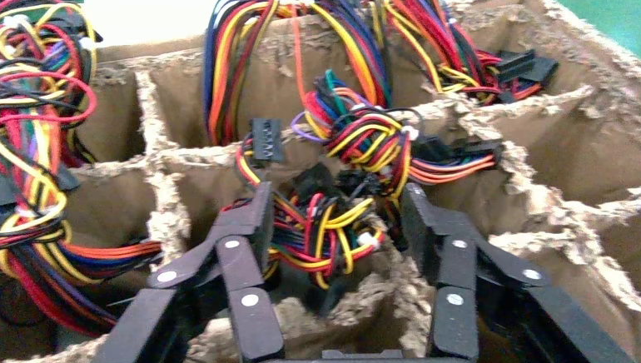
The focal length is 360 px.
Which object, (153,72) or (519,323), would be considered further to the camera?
(153,72)

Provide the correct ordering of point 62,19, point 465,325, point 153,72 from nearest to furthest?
point 465,325, point 62,19, point 153,72

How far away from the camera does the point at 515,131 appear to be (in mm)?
236

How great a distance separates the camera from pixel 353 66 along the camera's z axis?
0.232m

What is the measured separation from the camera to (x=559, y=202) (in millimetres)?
184

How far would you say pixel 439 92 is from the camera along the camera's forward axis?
0.238 metres

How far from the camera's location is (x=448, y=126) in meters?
0.221

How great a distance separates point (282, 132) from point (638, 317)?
173mm

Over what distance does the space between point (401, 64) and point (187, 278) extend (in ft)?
0.686

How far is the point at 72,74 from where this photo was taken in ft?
0.568

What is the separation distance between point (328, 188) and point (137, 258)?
0.357 ft

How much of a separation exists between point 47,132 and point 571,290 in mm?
246

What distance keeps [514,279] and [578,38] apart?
221mm

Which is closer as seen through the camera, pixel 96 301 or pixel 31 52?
pixel 31 52

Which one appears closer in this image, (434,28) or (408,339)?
(408,339)

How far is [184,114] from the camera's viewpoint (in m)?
0.243

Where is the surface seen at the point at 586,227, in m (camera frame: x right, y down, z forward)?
(0.122, 0.021, 0.166)

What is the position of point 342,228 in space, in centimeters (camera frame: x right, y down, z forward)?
(1.1, 2.4, 18.2)

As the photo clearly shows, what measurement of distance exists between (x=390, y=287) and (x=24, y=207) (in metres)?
0.152

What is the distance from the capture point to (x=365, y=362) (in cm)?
6.6

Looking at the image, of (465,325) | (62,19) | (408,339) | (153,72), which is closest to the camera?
(465,325)

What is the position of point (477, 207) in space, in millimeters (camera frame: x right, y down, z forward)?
(97, 16, 225)

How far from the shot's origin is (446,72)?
248 millimetres
